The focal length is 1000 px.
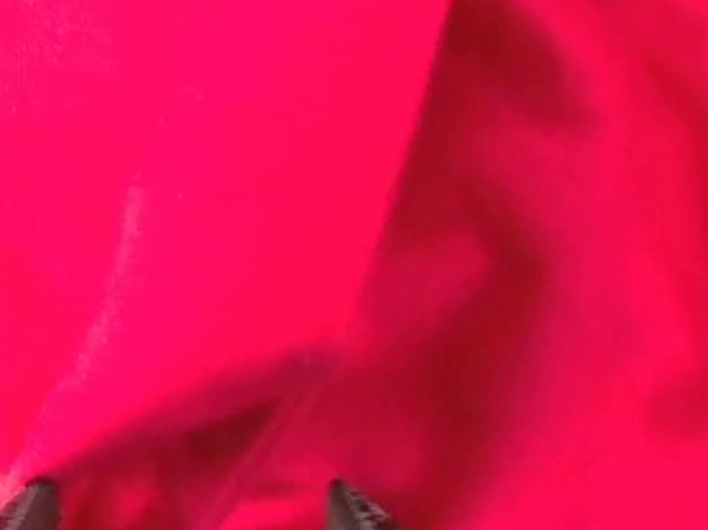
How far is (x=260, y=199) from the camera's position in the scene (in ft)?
0.459

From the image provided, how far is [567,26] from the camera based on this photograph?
0.443 ft

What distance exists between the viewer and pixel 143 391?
0.470ft

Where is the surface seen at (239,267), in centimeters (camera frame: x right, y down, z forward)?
(-1.6, 0.0, 14.0)

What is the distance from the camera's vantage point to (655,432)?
0.469 ft

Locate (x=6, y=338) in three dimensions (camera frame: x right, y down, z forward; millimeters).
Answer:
(-55, 11, 151)

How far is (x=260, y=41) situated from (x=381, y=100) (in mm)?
18

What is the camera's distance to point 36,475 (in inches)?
5.87

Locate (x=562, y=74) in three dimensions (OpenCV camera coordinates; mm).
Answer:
(26, -24, 136)

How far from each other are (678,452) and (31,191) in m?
0.101

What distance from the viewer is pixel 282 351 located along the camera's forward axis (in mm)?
143

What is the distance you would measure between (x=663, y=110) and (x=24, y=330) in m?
0.096

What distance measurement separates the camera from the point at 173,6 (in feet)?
0.462

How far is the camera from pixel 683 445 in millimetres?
143

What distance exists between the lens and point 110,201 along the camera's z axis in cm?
14.7

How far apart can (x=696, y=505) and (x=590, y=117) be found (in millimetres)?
55

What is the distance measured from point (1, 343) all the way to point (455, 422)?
7.1 centimetres

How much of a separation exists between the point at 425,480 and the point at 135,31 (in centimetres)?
7.7
